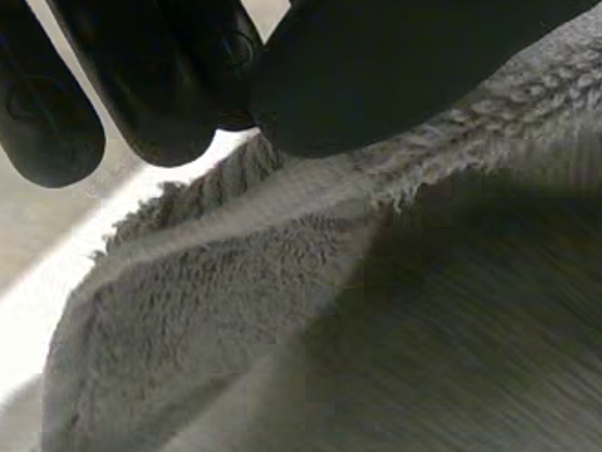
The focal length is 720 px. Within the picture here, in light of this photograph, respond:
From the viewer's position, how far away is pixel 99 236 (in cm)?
54.9

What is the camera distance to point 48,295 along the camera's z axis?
50.3 cm

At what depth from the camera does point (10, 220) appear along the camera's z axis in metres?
0.563

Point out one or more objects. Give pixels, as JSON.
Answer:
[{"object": "towel", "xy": [449, 335]}]

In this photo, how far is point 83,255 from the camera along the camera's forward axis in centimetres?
53.5

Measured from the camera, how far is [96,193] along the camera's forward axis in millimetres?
605
